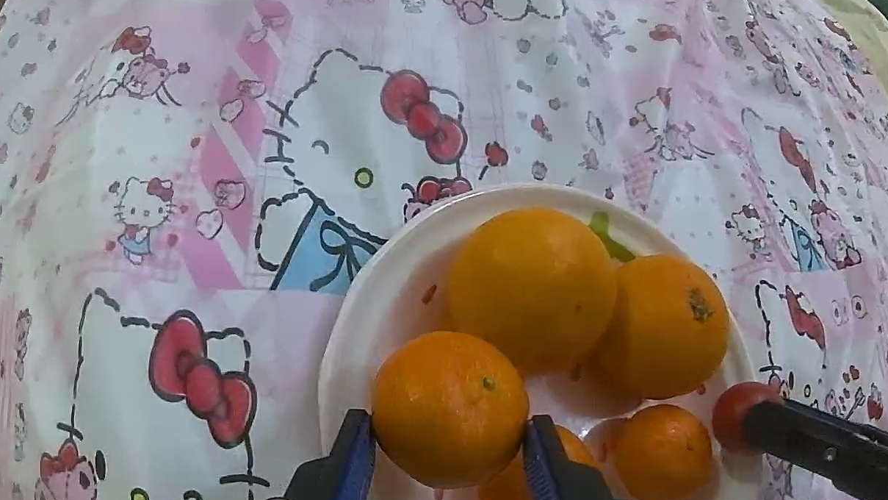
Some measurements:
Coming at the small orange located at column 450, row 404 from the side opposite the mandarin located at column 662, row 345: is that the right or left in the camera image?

left

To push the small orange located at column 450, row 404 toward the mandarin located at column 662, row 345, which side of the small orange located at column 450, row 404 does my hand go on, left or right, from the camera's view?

left

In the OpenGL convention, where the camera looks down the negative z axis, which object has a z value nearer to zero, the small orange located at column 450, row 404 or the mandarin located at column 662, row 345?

the small orange

